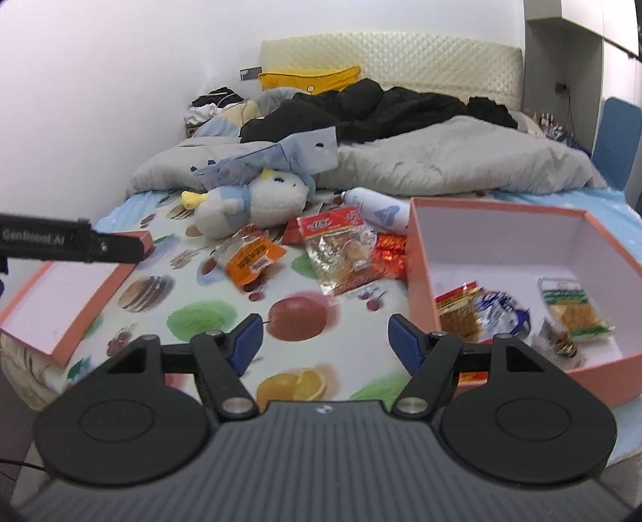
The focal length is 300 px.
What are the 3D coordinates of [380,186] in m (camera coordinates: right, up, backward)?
(0.125, 0.140, -0.658)

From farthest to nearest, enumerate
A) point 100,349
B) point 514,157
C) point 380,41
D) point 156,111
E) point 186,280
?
point 380,41, point 156,111, point 514,157, point 186,280, point 100,349

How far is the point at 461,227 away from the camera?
425 mm

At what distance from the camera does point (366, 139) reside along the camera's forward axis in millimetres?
794

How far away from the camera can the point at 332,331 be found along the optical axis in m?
0.369

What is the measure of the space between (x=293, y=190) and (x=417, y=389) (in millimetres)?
525

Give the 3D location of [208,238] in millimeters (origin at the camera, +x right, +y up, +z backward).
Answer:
(-241, 22, -579)

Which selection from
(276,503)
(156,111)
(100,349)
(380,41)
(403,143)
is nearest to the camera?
(276,503)

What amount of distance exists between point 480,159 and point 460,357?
685 millimetres

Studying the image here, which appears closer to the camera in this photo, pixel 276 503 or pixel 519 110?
pixel 276 503

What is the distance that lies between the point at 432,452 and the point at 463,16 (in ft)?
7.388

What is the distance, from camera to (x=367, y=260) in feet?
1.491

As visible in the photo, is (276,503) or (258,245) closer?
(276,503)

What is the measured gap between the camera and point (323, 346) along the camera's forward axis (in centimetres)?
35.1

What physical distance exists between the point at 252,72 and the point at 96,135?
127.3cm

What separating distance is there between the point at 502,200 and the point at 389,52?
1.489 m

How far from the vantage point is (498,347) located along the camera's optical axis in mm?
76

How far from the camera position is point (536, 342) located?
28.4 centimetres

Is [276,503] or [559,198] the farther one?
[559,198]

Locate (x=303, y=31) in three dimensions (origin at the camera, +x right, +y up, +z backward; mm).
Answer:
(-157, 1490, -1651)

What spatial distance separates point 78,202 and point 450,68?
7.200 ft

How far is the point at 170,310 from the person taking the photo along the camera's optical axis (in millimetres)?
407

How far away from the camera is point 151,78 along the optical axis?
129.2 cm
